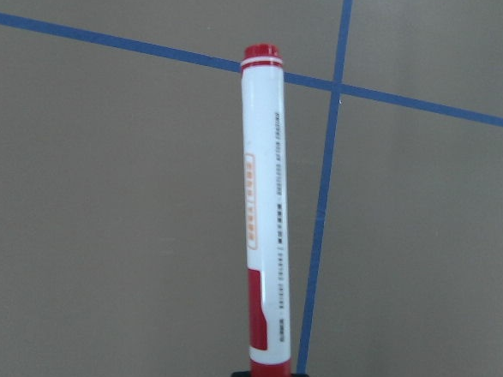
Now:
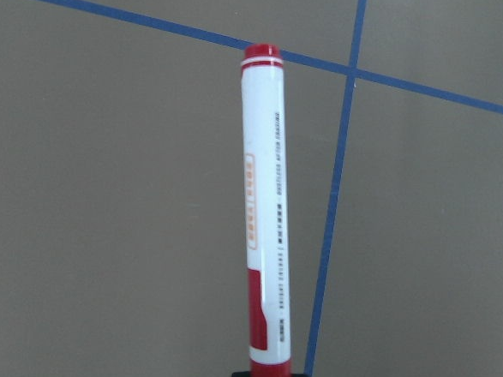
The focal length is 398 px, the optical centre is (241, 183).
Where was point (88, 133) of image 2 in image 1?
[49, 165]
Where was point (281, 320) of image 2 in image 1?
moved
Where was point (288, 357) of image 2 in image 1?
moved
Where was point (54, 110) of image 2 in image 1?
[11, 142]
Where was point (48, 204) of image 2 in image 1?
[8, 245]
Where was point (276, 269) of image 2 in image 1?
moved
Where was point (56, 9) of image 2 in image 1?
[9, 32]
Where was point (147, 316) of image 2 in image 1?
[121, 360]
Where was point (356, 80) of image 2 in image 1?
[342, 96]
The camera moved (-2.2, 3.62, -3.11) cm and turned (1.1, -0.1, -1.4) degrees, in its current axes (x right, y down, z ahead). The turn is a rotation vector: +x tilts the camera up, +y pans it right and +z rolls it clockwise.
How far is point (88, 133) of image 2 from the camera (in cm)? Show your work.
Same point in image 1: (49, 165)
Lens distortion: small
Without the rotation = (49, 165) rotated by (-1.1, 0.1, 1.4) degrees = (50, 168)
Disparity in x = 50 - 88 = -38 px
Pixels from centre = 50 - 241 = -191 px
Depth = (focal length * move right - pixels from centre * move ahead) / disparity = (398 * (-2.2) - (-191) * (-3.11)) / (-38) = (-875.6 - 594.01) / (-38) = -1469.61 / (-38) = 38.7 cm
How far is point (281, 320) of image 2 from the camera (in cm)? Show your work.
Same point in image 1: it moved, so can't triangulate
Depth ≈ 13.5 cm
